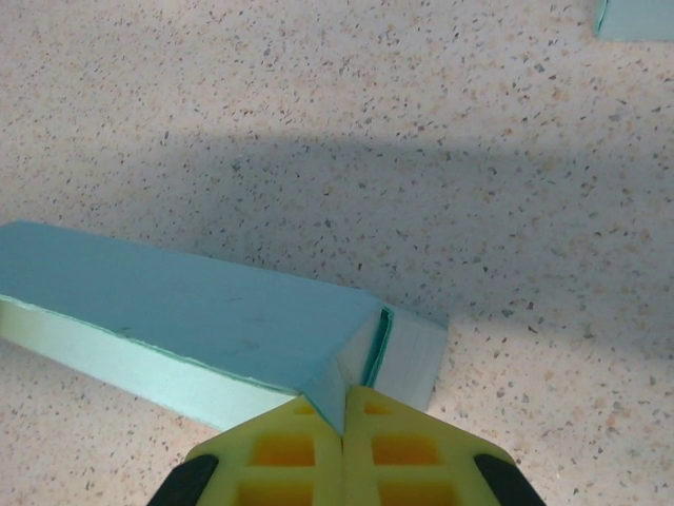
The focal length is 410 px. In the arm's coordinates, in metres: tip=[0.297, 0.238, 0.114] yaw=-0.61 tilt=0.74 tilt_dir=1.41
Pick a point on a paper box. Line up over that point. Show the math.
Paper box: pixel (214, 339)
Where the gripper would land: (414, 378)
Gap right in the picture ~ -0.027 m
Gap up in the picture ~ 0.016 m
Picture right, in the arm's axes = (cos(yaw), sin(yaw)) = (cos(-0.61), sin(-0.61)) = (0.820, -0.573)
Picture up, in the arm's axes = (-sin(yaw), cos(yaw)) = (0.573, 0.820)
Move = gap right * picture right + gap up * picture up = -0.027 * (0.820, -0.573) + 0.016 * (0.573, 0.820) = (-0.013, 0.029) m
New position = tip + move = (0.297, 0.238) + (-0.013, 0.029) = (0.284, 0.267) m
Length of the move = sqrt((-0.013)**2 + 0.029**2) = 0.032 m
Lined up before moving (within 0.02 m)? 0.032 >= 0.02, so no
